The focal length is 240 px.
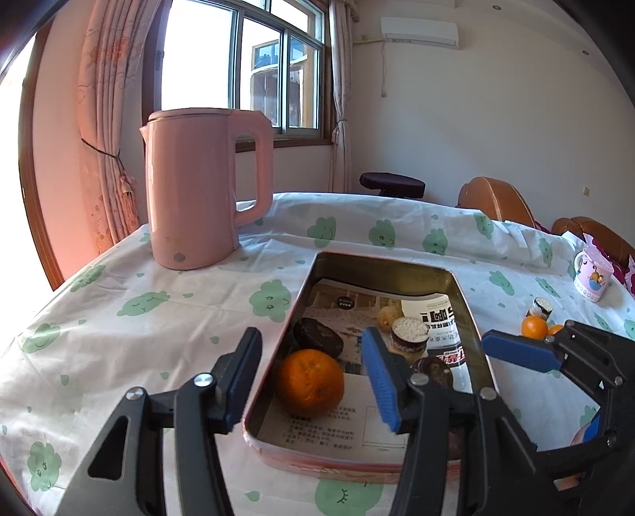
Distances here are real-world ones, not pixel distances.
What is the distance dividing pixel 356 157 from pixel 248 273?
242.8 cm

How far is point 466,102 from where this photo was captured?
5.064 ft

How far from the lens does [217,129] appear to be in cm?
24.6

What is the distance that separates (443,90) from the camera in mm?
1595

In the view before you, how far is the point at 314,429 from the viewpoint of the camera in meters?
0.135

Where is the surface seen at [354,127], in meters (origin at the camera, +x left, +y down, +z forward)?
(-0.454, -1.504, 2.179)

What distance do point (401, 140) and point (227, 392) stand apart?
8.465 ft

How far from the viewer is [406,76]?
5.517 feet

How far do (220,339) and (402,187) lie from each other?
198.4 cm

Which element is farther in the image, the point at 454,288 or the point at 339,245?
the point at 339,245

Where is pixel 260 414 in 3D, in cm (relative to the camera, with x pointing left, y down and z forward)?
(3.0, 8.6, 12.5)

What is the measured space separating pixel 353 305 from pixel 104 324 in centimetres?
26.9

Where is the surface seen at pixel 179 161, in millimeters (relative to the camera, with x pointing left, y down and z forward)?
(159, -133, 241)

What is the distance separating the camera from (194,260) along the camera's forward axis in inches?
11.75

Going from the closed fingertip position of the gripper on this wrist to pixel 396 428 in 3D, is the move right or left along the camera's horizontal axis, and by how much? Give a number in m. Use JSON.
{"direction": "right", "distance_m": 0.027}

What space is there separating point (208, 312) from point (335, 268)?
141 millimetres

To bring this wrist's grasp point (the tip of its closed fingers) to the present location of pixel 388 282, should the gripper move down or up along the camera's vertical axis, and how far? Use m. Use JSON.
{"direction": "up", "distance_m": 0.023}

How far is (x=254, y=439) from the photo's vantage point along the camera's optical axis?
0.092 meters

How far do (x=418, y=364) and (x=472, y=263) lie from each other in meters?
0.272

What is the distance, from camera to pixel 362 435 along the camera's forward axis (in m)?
0.131

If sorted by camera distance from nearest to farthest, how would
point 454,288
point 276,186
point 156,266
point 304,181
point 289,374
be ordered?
point 289,374 → point 454,288 → point 156,266 → point 276,186 → point 304,181

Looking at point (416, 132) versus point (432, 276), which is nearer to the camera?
point (432, 276)

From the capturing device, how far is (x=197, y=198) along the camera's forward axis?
273 millimetres

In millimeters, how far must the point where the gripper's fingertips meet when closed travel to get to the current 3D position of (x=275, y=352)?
27

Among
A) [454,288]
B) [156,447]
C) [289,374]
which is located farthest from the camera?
[454,288]

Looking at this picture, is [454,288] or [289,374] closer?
[289,374]

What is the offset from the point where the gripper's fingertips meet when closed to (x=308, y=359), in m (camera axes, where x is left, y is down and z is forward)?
(0.001, 0.020, 0.014)
